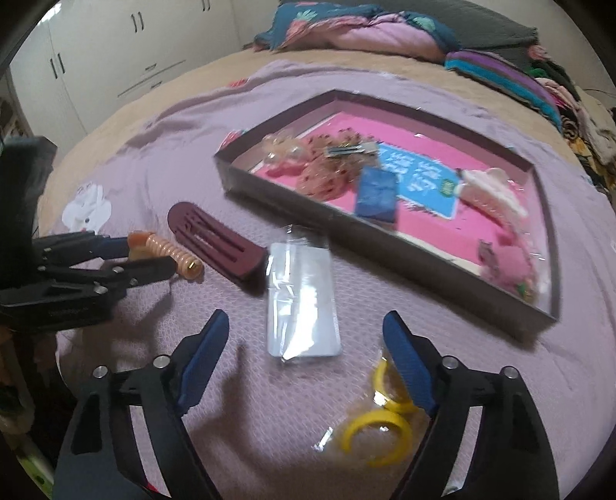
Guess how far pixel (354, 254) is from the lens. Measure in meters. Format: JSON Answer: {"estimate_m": 0.161}
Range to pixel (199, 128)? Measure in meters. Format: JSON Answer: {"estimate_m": 0.309}
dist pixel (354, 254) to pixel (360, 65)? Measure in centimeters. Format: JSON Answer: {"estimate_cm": 75.3}
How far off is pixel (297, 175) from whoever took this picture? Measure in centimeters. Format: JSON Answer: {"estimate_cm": 21.6}
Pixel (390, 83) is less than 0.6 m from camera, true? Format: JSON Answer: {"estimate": true}
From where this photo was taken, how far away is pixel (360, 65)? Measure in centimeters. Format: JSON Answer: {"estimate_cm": 57.5}
